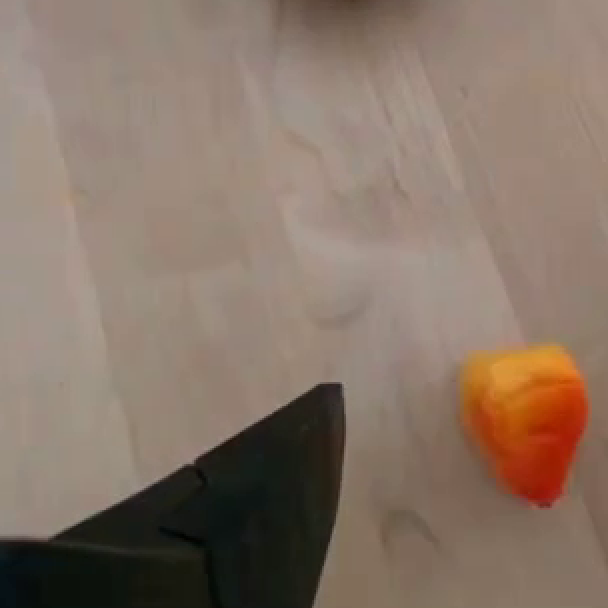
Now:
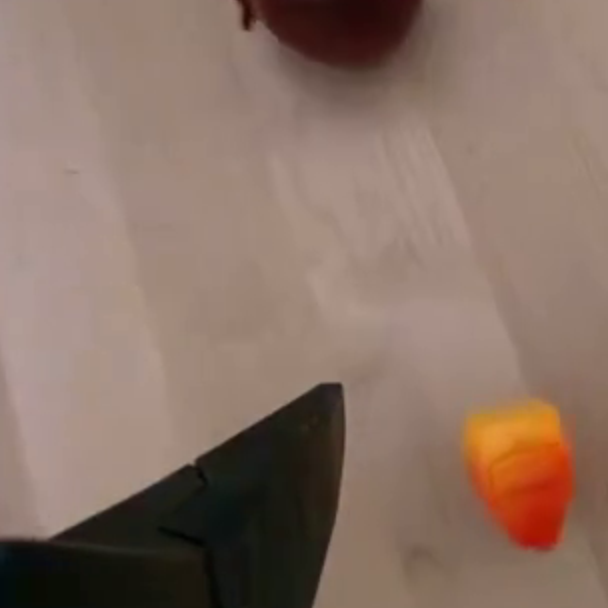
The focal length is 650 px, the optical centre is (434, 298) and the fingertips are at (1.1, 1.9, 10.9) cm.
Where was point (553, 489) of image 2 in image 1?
[568, 428]
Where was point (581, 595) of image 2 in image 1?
[579, 558]
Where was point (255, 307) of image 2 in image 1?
[215, 239]
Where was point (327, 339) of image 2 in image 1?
[299, 274]
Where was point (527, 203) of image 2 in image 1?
[522, 148]
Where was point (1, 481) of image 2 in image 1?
out of view
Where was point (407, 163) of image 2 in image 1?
[396, 97]
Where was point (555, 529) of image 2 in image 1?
[560, 479]
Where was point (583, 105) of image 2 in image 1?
[578, 56]
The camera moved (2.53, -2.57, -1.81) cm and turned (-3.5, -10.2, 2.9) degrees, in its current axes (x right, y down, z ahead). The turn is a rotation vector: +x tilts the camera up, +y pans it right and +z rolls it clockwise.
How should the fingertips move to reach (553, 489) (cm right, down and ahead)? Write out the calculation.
In image 1: (568, 428)
Lens distortion: small
Corrected for the turn = (568, 428) rotated by (3.5, 10.2, -2.9) degrees = (698, 383)
Disparity in x = 698 − 553 = 145 px
Pixels from centre = 698 − 434 = 264 px
Depth = (focal length × move right − pixels from centre × move ahead) / disparity = (650 × 2.53 − 264 × (-1.81)) / 145 = (1644.5 − (-477.84)) / 145 = 2122.34 / 145 = 14.6 cm
Right of the camera = (x − centre x) × depth / focal length = (553 − 434) × 14.6 / 650 = 2.7 cm
Down from the camera = (y − centre y) × depth / focal length = (489 − 298) × 14.6 / 650 = 4.3 cm
From the fingertips = (right, down, depth) − fingertips = (2.7, 4.3, 14.6) − (1.1, 1.9, 10.9) = (1.6, 2.4, 3.7) cm
Between the fingers? no
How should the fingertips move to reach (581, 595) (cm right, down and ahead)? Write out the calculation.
In image 1: (579, 558)
Lens distortion: small
Corrected for the turn = (579, 558) rotated by (3.5, 10.2, -2.9) degrees = (715, 516)
Disparity in x = 715 − 581 = 134 px
Pixels from centre = 715 − 434 = 281 px
Depth = (focal length × move right − pixels from centre × move ahead) / disparity = (650 × 2.53 − 281 × (-1.81)) / 134 = (1644.5 − (-508.61)) / 134 = 2153.11 / 134 = 16.1 cm
Right of the camera = (x − centre x) × depth / focal length = (581 − 434) × 16.1 / 650 = 3.6 cm
Down from the camera = (y − centre y) × depth / focal length = (595 − 298) × 16.1 / 650 = 7.4 cm
From the fingertips = (right, down, depth) − fingertips = (3.6, 7.4, 16.1) − (1.1, 1.9, 10.9) = (2.5, 5.5, 5.2) cm
Between the fingers? no
